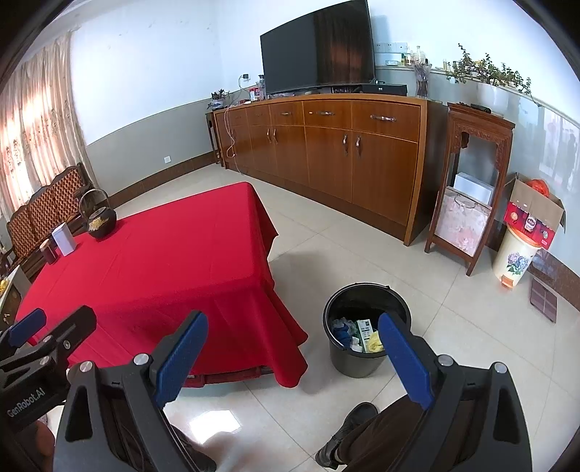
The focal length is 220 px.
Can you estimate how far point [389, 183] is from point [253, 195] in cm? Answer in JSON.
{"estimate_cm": 71.7}
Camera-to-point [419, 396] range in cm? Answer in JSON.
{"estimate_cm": 6.6}
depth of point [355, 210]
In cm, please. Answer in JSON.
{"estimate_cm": 134.0}
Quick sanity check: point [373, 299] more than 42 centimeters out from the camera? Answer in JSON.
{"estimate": true}
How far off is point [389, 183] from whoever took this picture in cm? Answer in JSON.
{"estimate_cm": 104.0}
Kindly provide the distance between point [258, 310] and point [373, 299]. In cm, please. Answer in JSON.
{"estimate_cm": 39.4}
